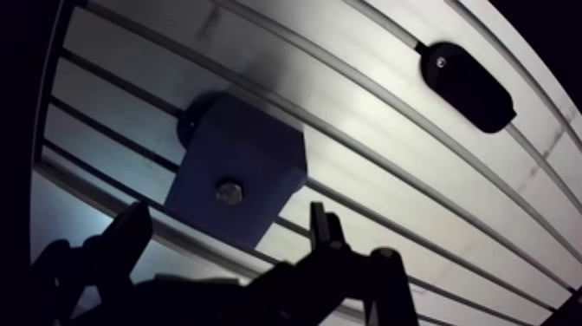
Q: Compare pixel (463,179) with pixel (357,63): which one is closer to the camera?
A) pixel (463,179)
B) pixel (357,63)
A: B
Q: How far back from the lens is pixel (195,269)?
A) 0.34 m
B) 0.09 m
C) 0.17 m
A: A
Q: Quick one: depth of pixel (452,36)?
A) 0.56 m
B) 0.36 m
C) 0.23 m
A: C
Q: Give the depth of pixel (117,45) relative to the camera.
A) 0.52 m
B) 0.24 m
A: B
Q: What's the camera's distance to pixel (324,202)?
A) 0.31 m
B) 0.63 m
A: A
